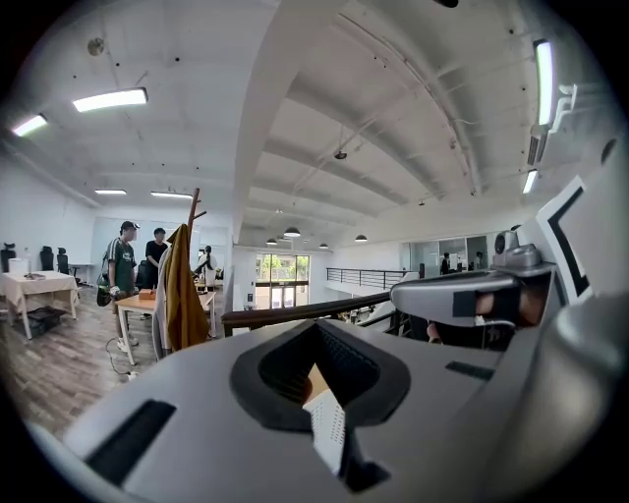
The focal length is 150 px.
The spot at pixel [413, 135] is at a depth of 2.09 meters.
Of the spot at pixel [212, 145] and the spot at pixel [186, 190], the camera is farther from the spot at pixel [186, 190].
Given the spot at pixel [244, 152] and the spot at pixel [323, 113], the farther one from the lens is the spot at pixel [323, 113].
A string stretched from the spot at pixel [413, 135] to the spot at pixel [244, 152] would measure 3.03 meters.
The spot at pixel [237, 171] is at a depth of 1.24 meters.
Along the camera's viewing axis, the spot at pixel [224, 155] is 2.77 meters out.
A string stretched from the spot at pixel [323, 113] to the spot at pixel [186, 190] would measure 4.49 meters.
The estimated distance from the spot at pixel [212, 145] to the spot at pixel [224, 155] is 0.39 meters.
